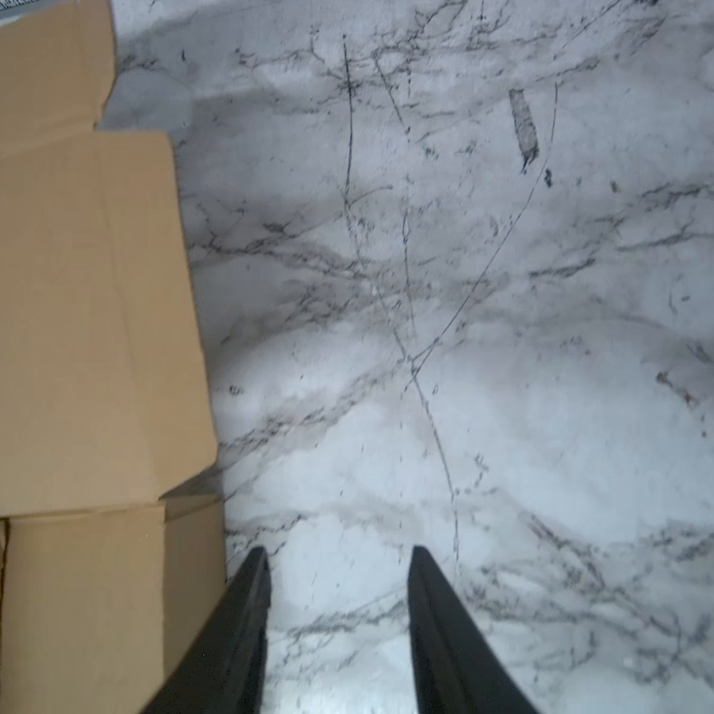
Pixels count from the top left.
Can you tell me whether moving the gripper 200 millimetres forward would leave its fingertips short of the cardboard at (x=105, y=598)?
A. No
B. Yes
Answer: A
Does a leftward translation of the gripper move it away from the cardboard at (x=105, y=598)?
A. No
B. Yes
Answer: A
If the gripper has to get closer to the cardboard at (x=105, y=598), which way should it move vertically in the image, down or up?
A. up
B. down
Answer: B
